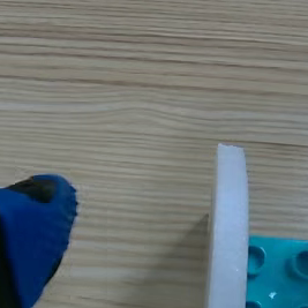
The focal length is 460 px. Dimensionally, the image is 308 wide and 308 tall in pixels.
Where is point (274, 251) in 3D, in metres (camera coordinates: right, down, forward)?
(0.036, 0.029, 0.131)

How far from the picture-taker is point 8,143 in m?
0.187

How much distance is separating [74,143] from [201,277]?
0.072 m

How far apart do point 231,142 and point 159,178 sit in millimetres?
30

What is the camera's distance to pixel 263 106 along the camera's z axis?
0.573 ft

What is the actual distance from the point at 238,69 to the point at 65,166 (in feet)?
0.257

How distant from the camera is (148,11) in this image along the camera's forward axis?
199 mm

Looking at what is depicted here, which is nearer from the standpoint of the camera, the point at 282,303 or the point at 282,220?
the point at 282,303

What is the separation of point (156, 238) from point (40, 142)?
6.2cm

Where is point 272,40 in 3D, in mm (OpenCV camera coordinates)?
(49, -47, 184)

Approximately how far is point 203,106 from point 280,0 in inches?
2.30

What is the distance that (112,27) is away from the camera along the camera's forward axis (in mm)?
199

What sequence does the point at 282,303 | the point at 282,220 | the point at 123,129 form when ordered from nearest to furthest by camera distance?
the point at 282,303, the point at 282,220, the point at 123,129

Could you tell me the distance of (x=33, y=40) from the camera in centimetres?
20.3

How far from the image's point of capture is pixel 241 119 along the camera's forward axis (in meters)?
0.174

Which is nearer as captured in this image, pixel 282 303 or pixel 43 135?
pixel 282 303

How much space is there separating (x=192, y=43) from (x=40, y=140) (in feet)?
0.242

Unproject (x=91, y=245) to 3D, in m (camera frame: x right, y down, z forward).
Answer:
(-0.023, 0.033, 0.166)

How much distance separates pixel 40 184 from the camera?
0.362ft

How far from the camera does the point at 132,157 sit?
6.92 inches

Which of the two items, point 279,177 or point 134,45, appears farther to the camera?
point 134,45

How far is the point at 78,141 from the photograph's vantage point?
0.182m

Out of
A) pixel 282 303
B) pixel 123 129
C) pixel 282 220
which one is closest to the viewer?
pixel 282 303
